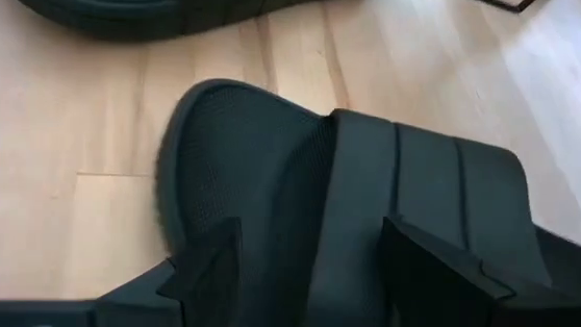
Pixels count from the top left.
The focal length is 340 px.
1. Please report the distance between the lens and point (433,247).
3.2 inches
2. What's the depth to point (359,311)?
3.8 inches
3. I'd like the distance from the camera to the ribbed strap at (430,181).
4.9 inches
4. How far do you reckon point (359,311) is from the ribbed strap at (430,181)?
2.2 inches
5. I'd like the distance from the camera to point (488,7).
12.4 inches
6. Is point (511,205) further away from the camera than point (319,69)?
no
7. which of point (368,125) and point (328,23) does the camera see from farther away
point (328,23)
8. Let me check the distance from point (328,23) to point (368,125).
4.4 inches
